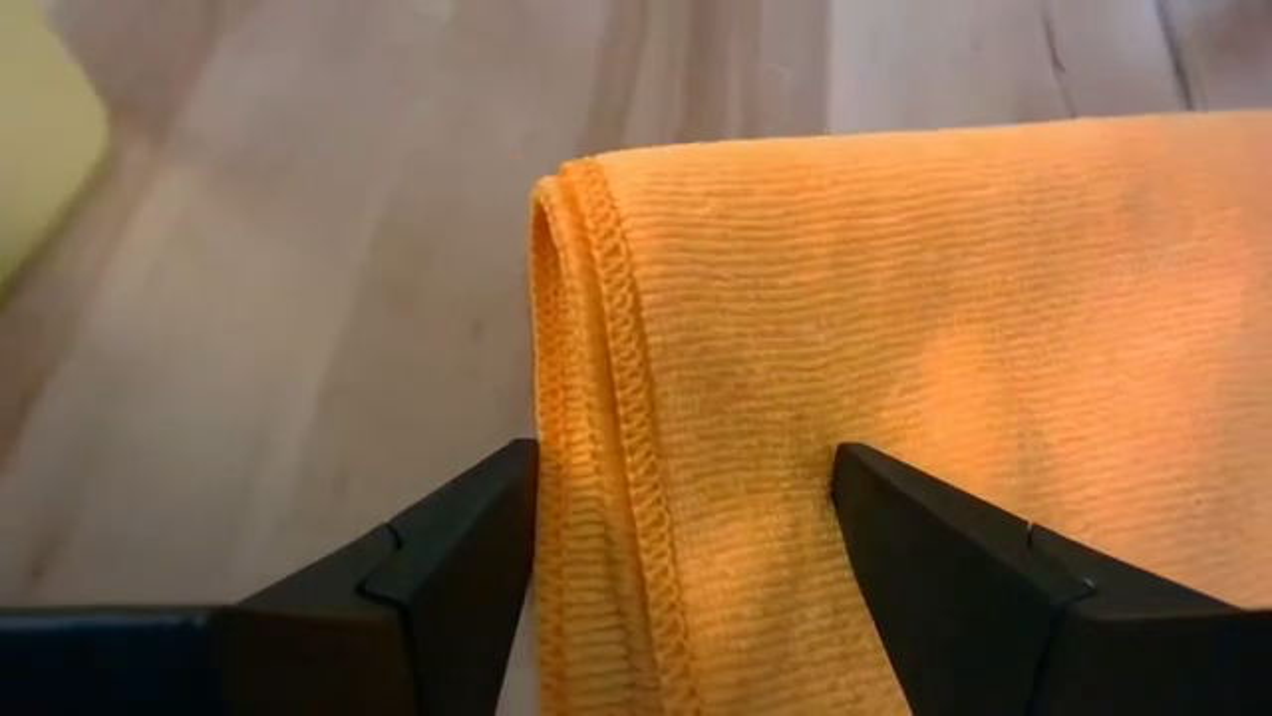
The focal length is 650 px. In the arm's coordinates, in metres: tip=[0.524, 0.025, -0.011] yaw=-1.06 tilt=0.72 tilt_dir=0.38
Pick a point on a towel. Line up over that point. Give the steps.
Towel: pixel (968, 297)
Going straight down, the gripper lands at: (700, 476)
Offset right in the picture ≈ 0.049 m
Offset up in the picture ≈ 0.032 m
Picture right, in the arm's axes = (cos(yaw), sin(yaw)) = (cos(-1.06), sin(-1.06)) = (0.489, -0.872)
Picture up, in the arm's axes = (-sin(yaw), cos(yaw)) = (0.872, 0.489)
Move = offset right × picture right + offset up × picture up = 0.049 × (0.489, -0.872) + 0.032 × (0.872, 0.489) = (0.052, -0.027) m
Goal = tip + move = (0.524, 0.025) + (0.052, -0.027) = (0.576, -0.002) m
Length of the move = √(0.052² + (-0.027)²) = 0.059 m
Lined up before moving (within 0.02 m)? 0.059 ≥ 0.02, so no
